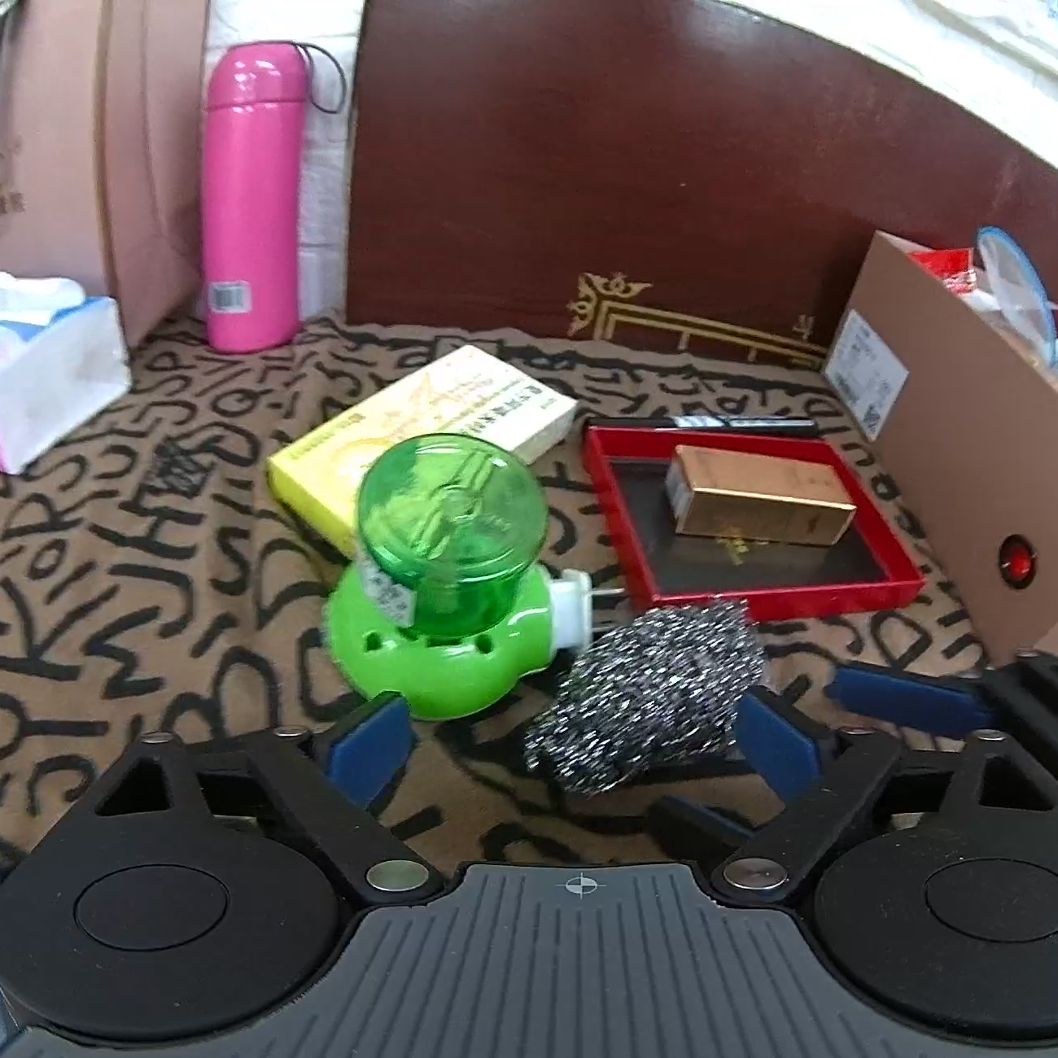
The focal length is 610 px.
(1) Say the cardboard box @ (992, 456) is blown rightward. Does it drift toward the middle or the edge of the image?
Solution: the edge
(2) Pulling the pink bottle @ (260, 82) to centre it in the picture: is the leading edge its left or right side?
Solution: right
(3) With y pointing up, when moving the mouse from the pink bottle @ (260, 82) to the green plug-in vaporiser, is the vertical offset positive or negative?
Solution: negative
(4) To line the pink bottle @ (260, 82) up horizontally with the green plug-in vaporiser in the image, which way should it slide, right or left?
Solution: right
